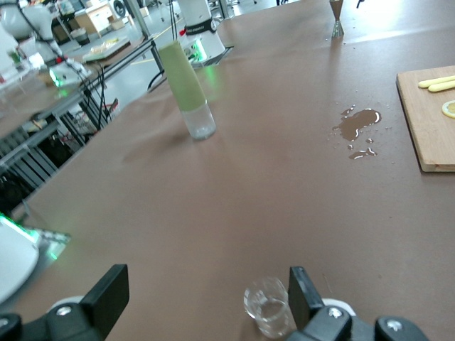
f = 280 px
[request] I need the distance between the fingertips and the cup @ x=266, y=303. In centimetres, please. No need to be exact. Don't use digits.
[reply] twenty-three centimetres
